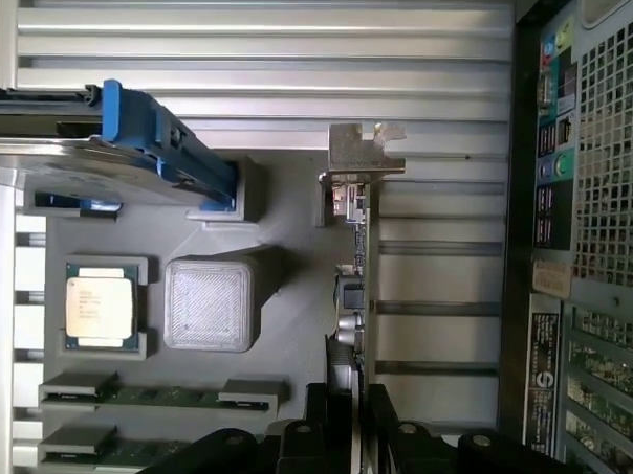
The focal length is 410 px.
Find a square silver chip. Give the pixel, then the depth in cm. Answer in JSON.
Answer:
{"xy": [100, 305], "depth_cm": 24.6}

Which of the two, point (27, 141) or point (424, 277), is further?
point (424, 277)

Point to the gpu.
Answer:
(363, 270)

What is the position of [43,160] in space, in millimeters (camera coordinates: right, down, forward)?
(-83, -23, 124)

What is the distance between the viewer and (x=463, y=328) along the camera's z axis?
26.1cm

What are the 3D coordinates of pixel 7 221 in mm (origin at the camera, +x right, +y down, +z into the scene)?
(-206, -11, 270)

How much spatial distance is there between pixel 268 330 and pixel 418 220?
0.117 metres

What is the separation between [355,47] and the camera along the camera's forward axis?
261mm

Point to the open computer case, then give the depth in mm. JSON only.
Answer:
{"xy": [598, 192], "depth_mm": 186}

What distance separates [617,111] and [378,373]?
0.615 ft

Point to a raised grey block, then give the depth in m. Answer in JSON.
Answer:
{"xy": [211, 305], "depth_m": 0.120}

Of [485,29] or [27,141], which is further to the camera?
[485,29]

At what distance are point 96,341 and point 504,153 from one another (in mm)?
277

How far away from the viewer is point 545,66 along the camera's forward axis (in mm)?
229

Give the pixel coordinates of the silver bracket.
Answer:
(361,163)

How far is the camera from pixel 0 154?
11.6cm

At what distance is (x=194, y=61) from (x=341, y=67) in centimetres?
9.5

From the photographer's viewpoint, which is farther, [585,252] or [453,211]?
[453,211]

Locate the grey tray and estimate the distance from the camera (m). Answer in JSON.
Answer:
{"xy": [293, 296], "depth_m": 0.259}

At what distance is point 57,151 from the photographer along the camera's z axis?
4.50 inches

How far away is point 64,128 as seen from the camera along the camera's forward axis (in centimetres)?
11.0

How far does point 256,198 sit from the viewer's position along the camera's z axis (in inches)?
9.48

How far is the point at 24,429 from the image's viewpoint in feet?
0.895
